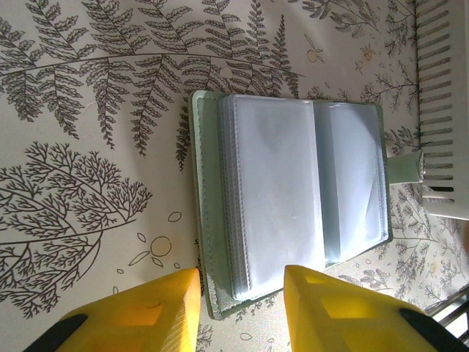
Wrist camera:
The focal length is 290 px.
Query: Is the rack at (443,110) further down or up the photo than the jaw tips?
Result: Up
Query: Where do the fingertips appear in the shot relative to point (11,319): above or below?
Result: Above
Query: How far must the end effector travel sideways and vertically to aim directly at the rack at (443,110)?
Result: Right: 17.1 cm, up: 1.8 cm
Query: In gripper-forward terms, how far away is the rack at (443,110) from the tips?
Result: 16.8 cm
